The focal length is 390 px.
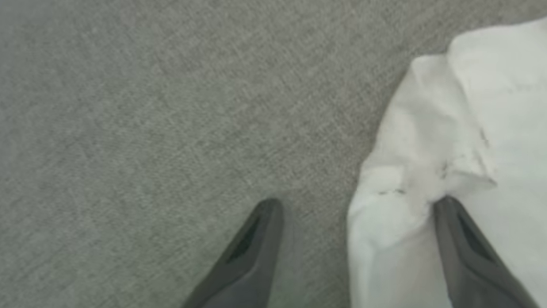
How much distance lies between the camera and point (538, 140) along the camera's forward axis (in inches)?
3.39

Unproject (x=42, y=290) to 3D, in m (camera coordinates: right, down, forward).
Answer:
(-0.065, 0.039, 0.119)

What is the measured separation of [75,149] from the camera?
0.407ft

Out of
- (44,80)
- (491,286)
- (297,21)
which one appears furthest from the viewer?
(44,80)

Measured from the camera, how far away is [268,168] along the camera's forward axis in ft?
0.345

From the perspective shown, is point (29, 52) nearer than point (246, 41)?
No

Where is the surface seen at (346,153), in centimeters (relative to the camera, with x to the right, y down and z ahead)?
(1.9, 0.0, 10.0)

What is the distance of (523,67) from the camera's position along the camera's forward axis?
89 millimetres

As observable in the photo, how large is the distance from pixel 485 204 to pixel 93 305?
109 mm

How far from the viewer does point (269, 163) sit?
105mm

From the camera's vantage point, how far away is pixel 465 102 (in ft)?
0.295

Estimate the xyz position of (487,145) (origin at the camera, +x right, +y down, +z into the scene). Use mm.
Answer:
(52, -2, 88)

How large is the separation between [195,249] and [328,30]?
6.9 cm

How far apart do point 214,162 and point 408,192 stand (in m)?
0.053

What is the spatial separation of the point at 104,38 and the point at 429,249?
4.44 inches

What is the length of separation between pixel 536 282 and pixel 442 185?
3.3 centimetres

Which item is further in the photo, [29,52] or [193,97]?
[29,52]

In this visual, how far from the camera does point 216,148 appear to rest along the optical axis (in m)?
0.111

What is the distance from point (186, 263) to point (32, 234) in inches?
1.95

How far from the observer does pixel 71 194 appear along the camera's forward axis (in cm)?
12.2

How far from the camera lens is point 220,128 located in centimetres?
11.1

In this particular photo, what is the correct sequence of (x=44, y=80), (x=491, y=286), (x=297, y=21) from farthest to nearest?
1. (x=44, y=80)
2. (x=297, y=21)
3. (x=491, y=286)

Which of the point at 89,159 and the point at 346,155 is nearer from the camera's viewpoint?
the point at 346,155
